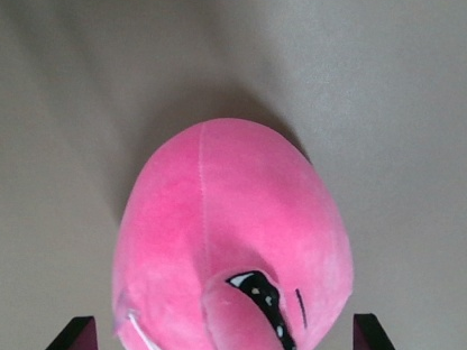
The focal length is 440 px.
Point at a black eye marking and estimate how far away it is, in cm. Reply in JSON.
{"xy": [253, 283], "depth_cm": 20.4}
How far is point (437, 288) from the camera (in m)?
0.39
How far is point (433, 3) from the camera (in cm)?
29.8
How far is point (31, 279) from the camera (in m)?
0.38
